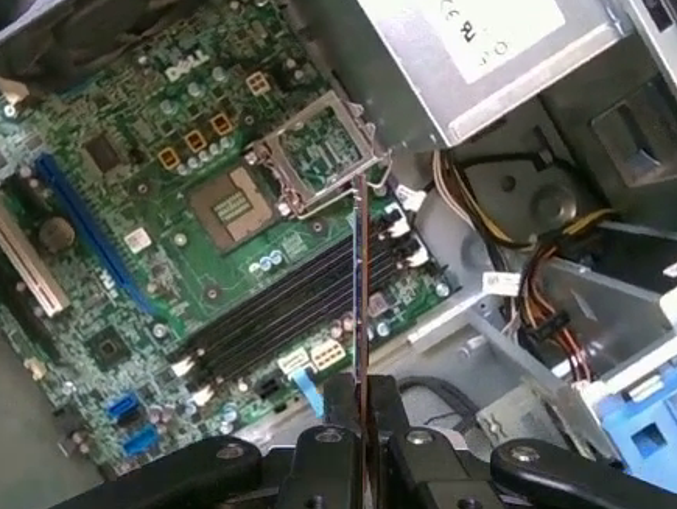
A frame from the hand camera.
How far off is the point at <531, 329> from whoever took this picture in centimetres? Format: JSON Answer: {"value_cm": 36.4}
Am I right that the point at <498, 312> is closer to the camera than the point at <150, 7>, or not? Format: JSON Answer: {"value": false}
I'm wondering how far the point at <199, 335> is from the point at <115, 226>. In centimetres, please. Format: JSON Answer: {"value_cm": 8.2}
How far into the scene is the point at <199, 335>, counting from the camera in centimetres? Format: JSON Answer: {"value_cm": 36.9}
Please give distance of the point at <498, 312> from the point at <660, 229>. In centimetres, please. Format: JSON Answer: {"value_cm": 11.0}
